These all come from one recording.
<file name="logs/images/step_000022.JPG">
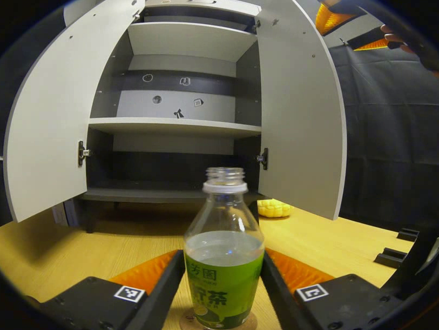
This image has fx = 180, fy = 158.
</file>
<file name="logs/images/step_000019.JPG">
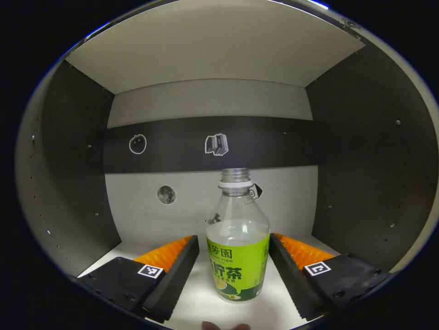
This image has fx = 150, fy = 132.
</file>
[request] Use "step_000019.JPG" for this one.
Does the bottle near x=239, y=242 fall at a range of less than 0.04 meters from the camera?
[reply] no
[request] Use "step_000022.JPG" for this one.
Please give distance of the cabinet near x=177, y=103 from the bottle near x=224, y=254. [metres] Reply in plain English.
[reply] Best guess: 0.681 meters.
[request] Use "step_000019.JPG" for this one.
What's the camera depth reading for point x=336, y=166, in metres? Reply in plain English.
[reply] 0.212 meters.
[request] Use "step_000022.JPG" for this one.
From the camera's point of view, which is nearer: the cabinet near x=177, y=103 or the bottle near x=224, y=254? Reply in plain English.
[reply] I'd say the bottle.
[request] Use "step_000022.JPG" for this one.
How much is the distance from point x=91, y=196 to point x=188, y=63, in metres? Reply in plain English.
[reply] I'd say 0.708 meters.
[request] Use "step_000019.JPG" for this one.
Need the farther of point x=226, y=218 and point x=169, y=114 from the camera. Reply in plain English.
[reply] Point x=169, y=114 lies farther out.
